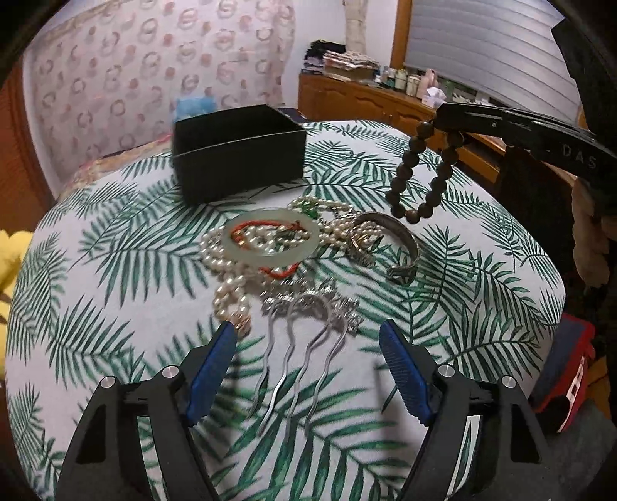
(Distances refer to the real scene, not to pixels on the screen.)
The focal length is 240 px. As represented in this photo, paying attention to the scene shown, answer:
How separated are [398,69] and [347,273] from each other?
77.53 inches

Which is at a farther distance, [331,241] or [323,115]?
[323,115]

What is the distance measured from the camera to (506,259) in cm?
19.8

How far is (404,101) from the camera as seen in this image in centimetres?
106.5

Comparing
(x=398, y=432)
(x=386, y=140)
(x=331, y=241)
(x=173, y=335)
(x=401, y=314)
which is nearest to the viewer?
(x=398, y=432)

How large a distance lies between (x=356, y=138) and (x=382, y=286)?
281mm

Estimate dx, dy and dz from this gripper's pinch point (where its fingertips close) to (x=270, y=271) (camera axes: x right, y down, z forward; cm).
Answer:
(-2.4, -2.9, 2.3)

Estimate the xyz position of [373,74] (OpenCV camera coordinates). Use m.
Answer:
(0.502, -1.441, 1.343)

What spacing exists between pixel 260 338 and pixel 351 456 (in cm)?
8.9

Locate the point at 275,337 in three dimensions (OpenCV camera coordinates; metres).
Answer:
(-0.020, 0.045, 0.137)

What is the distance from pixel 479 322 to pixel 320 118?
2.07m

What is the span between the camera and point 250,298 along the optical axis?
15.1 cm

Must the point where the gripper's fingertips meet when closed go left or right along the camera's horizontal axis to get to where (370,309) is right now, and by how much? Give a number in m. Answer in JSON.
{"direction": "right", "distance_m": 0.042}

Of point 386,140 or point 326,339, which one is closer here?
point 326,339

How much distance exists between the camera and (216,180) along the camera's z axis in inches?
7.76

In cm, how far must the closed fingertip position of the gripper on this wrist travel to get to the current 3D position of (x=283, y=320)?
2.0

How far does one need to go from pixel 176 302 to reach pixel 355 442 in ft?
0.47

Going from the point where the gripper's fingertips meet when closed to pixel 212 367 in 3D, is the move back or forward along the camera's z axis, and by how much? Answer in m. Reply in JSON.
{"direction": "back", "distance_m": 0.047}

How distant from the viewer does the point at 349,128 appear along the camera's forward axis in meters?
0.38

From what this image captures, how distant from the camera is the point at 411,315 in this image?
152 mm

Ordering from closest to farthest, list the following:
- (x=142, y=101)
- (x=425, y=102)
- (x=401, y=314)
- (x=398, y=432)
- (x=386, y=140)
1. (x=398, y=432)
2. (x=401, y=314)
3. (x=386, y=140)
4. (x=425, y=102)
5. (x=142, y=101)

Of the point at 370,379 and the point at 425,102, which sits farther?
the point at 425,102

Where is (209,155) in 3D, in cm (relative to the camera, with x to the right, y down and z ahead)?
(-8.4, -9.1, 17.5)

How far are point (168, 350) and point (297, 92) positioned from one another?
2.41 metres

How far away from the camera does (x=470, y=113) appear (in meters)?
0.10

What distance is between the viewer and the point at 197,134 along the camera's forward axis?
249mm

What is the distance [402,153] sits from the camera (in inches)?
12.84
